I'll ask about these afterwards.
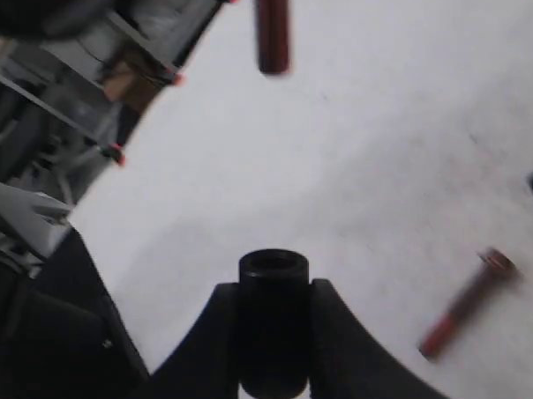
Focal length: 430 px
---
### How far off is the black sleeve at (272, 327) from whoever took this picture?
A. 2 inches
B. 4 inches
B

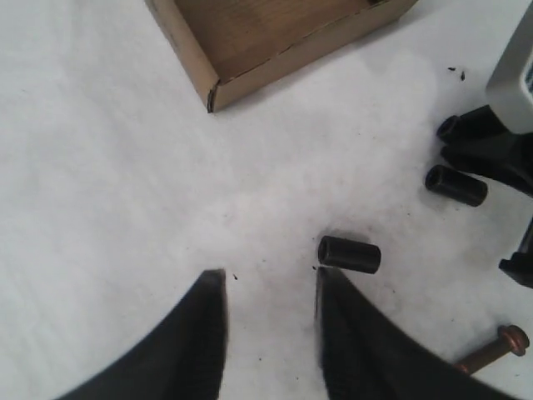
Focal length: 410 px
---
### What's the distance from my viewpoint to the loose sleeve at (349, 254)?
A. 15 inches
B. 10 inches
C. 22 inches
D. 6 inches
B

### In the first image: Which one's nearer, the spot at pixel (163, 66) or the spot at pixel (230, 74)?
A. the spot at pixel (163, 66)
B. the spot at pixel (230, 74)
B

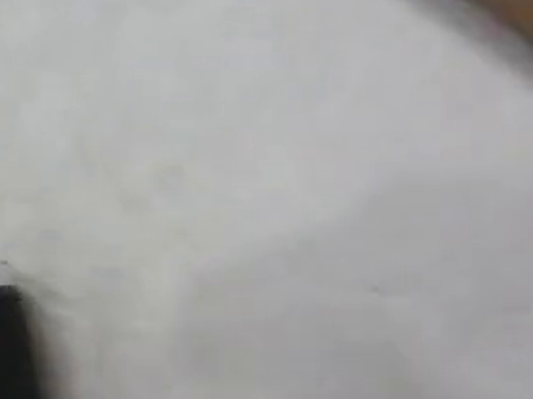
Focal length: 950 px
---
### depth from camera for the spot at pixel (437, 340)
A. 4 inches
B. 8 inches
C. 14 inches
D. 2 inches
B

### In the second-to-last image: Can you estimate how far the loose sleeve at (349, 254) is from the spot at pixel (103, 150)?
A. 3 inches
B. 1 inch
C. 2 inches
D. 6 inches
D

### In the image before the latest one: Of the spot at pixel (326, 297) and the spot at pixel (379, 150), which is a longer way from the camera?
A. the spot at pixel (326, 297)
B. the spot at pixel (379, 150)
B

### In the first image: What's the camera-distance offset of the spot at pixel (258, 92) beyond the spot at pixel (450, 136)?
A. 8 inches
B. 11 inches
A

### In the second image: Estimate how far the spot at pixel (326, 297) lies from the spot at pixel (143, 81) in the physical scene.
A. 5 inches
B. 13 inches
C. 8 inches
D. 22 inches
C

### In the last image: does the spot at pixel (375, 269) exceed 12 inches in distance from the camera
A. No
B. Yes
A

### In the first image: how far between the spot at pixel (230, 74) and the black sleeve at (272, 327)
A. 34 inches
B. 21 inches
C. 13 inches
B

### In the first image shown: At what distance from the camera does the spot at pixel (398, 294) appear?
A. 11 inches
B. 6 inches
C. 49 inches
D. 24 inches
A

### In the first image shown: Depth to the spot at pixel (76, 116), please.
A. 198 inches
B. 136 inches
B

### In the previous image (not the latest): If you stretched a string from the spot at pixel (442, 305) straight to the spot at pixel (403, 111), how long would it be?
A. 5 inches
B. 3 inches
A

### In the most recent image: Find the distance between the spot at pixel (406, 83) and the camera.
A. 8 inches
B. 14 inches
A

